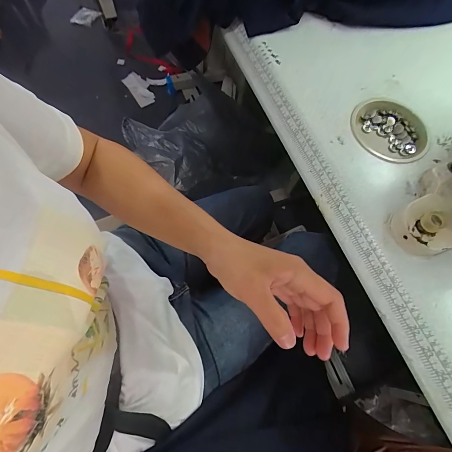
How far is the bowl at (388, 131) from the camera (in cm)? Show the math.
Edges: (351, 130), (426, 130)
True size ≈ 11.6 cm
Apparent size = 426 − 351 = 75 px
Focal length ≈ 280 px
Distance = focal length × true size ÷ apparent size = 280 × 11.6 ÷ 75 = 43.3 cm
